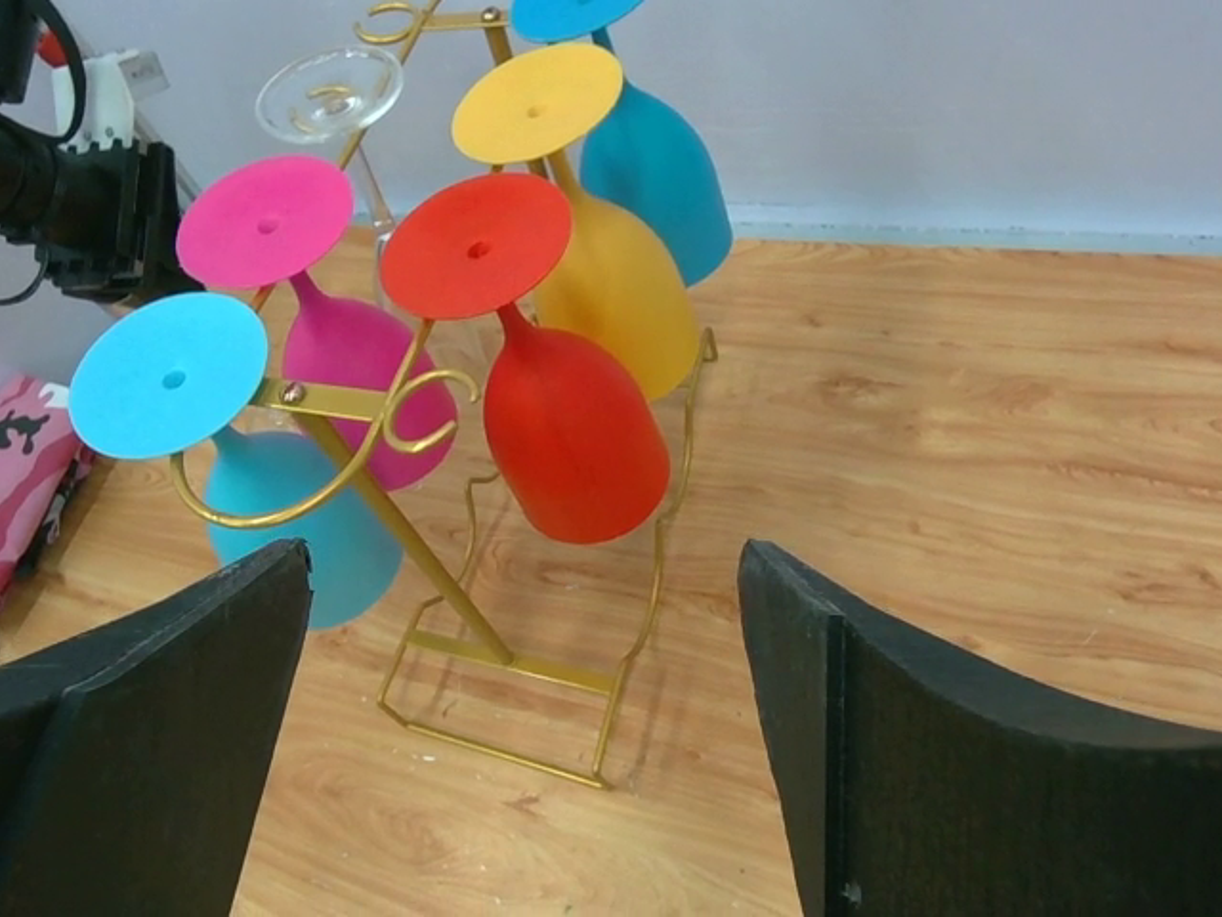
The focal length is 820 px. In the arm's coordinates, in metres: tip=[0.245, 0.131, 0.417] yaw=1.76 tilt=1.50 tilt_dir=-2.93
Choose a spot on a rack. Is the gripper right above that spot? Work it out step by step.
Rack: pixel (401, 526)
Spot straight below the gripper: (727, 892)
Offset right in the image ~ -0.112 m
Offset up in the image ~ 0.124 m
Image right, in the arm's axes = (cos(yaw), sin(yaw)) = (cos(1.76), sin(1.76)) = (-0.188, 0.982)
Image up, in the arm's axes = (-sin(yaw), cos(yaw)) = (-0.982, -0.188)
Move = offset right * image right + offset up * image up = -0.112 * (-0.188, 0.982) + 0.124 * (-0.982, -0.188) = (-0.101, -0.133) m
Goal = tip + move = (0.245, 0.131) + (-0.101, -0.133) = (0.144, -0.002) m
Length of the move = sqrt((-0.101)**2 + (-0.133)**2) = 0.167 m
Lined up (within 0.02 m)? 0.167 >= 0.02, so no
